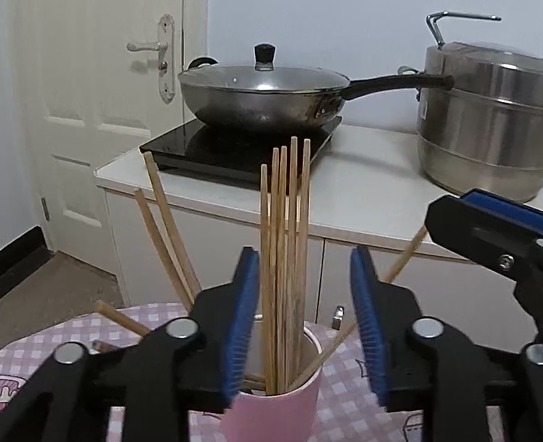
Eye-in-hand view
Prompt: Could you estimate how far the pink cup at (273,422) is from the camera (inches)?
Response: 9.5 in

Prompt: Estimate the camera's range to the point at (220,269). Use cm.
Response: 58.5 cm

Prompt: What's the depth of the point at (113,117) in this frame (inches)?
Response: 45.4 in

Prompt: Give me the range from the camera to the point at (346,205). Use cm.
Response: 53.5 cm

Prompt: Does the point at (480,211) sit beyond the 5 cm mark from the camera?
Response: Yep

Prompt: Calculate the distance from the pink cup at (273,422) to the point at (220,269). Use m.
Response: 0.359 m

